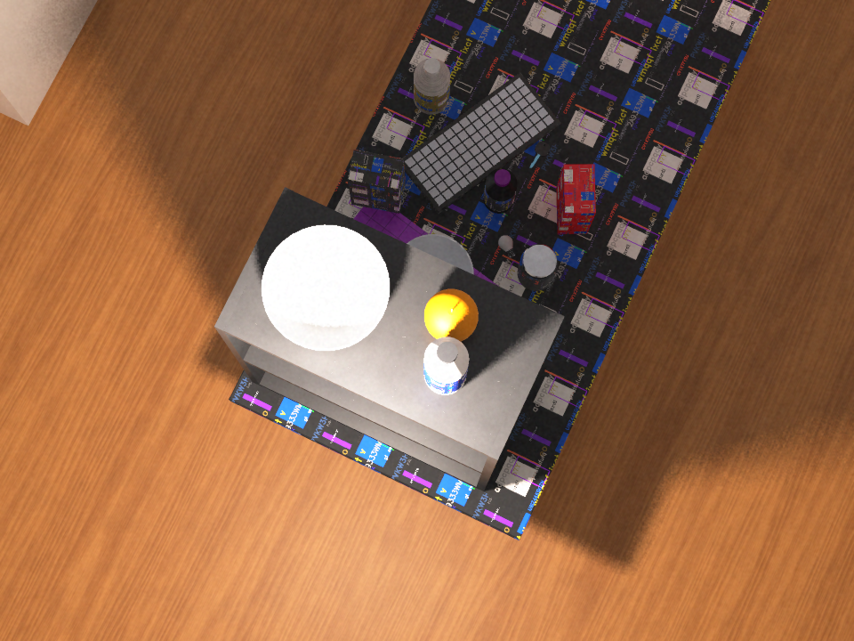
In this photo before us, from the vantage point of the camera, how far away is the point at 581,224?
10.005ft

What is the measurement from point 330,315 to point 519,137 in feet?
2.62

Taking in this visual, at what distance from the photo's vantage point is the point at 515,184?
3.03 metres

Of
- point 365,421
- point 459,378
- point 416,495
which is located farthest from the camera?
point 416,495

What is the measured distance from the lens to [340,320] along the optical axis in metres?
2.50

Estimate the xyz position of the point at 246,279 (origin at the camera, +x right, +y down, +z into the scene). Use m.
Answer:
(-0.281, -0.063, 2.519)

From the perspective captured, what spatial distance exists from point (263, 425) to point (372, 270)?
1.42 meters

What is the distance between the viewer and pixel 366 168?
2.96 m

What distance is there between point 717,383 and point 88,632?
1.59 metres

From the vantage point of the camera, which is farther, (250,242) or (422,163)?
(250,242)

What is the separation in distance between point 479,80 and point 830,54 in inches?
49.12

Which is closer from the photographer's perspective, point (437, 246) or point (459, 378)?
point (459, 378)

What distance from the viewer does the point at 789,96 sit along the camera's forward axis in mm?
4001

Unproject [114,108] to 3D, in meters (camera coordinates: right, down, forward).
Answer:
(-0.773, -0.524, 3.990)

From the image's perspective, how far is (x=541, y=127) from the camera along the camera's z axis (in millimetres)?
3146

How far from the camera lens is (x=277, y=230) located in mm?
2534

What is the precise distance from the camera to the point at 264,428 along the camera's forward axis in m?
3.84
